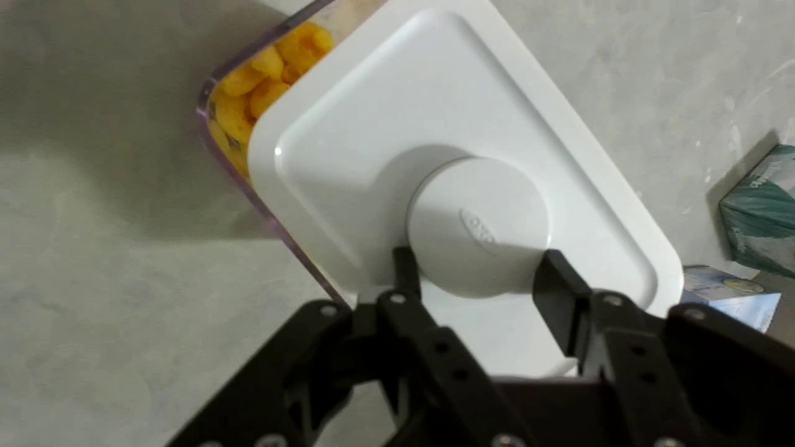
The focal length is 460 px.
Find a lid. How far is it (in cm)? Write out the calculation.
Position in the image: (423, 138)
Edges: (351, 296), (577, 116)
Apparent size = √((577 − 351)² + (296 − 116)²) = 289 px
Physical size ≈ 10.7 cm
Depth = focal length × physical size ÷ apparent size = 460 × 10.7 ÷ 289 = 17.0 cm
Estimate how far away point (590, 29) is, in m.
0.40
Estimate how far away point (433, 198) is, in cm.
16.0
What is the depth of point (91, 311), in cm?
30.8
